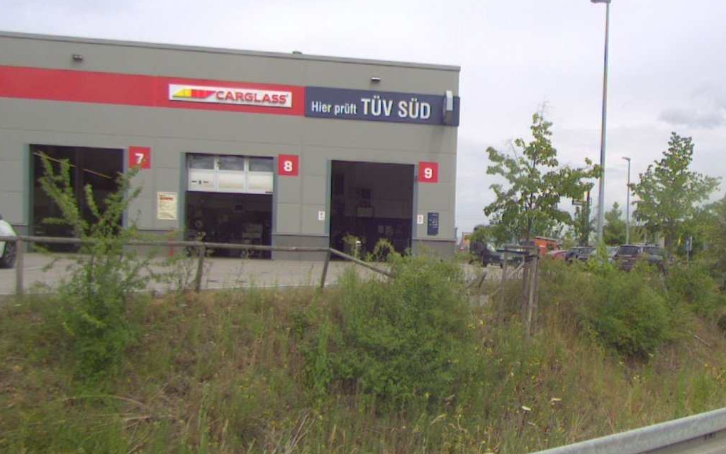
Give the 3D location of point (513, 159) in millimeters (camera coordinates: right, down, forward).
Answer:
(3166, -1367, 14655)

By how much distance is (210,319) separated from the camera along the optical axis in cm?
1013

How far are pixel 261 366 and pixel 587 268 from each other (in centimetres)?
997

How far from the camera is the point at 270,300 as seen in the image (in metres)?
11.6

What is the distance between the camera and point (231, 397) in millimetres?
9140

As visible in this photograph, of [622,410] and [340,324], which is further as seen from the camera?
[622,410]

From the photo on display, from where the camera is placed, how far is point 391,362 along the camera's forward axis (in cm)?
1062

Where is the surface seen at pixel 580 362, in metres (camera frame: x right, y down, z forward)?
(4.40, 2.62, 13.82)

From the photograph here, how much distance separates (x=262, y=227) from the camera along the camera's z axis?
3485 centimetres

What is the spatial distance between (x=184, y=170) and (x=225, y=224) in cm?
863

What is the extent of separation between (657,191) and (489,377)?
39.2 feet

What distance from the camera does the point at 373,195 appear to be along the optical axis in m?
36.6

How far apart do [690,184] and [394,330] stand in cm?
1301

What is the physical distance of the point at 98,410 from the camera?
8.35 metres

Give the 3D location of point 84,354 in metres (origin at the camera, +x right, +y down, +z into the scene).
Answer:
(-3.20, 1.44, 8.63)

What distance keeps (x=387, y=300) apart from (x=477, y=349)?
2.18m

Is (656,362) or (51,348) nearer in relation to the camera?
(51,348)

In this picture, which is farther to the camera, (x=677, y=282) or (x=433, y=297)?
(x=677, y=282)

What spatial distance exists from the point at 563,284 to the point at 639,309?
82.6 inches

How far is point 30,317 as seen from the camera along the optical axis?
30.4 ft

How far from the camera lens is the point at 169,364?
955 cm

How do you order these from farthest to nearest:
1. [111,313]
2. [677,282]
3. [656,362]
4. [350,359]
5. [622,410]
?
[677,282], [656,362], [622,410], [350,359], [111,313]

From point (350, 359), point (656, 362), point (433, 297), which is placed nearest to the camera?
point (350, 359)
